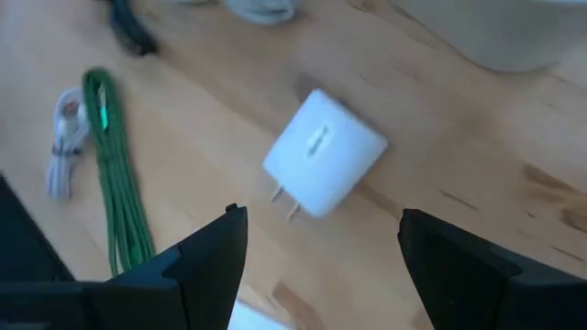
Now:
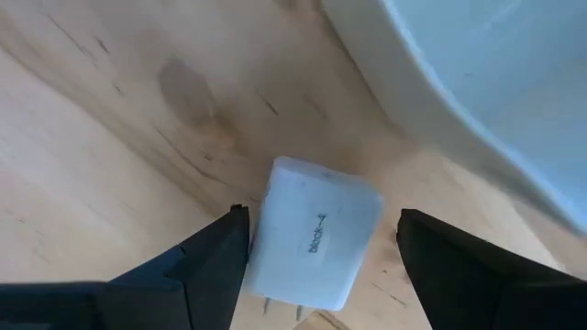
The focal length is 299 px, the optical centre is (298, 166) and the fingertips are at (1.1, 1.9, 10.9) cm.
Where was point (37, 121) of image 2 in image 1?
[245, 136]
